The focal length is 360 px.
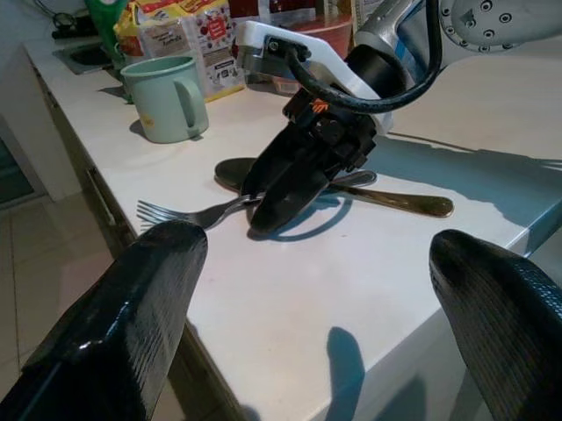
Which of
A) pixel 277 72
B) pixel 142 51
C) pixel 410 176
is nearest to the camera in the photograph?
pixel 277 72

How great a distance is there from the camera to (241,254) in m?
0.234

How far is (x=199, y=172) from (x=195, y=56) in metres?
0.220

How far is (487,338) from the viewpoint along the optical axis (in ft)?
0.239

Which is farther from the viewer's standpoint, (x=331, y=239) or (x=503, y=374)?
(x=331, y=239)

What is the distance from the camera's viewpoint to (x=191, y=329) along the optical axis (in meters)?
0.195

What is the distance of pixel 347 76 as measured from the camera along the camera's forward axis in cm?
21.2

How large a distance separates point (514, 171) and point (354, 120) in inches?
5.75

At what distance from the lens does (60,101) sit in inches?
24.33

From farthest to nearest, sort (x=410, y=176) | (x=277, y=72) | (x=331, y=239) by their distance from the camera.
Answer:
1. (x=410, y=176)
2. (x=331, y=239)
3. (x=277, y=72)

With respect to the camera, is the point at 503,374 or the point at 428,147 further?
the point at 428,147

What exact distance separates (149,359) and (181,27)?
0.473 meters

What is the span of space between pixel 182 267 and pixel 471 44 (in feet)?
0.742

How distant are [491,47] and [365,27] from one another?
3.05 inches

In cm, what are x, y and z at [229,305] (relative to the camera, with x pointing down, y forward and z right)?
(5.4, 20.1, -3.1)

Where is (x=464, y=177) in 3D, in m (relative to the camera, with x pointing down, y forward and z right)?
(-0.026, 0.275, 0.140)

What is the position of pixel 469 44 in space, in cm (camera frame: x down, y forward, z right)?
(-10.3, 21.8, 11.4)

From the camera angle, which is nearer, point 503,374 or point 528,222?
point 503,374

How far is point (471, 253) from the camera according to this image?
0.270ft

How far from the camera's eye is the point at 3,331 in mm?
1163

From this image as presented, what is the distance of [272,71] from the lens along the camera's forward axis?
203 millimetres

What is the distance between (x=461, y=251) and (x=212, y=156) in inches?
12.06

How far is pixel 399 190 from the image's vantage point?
0.272 m
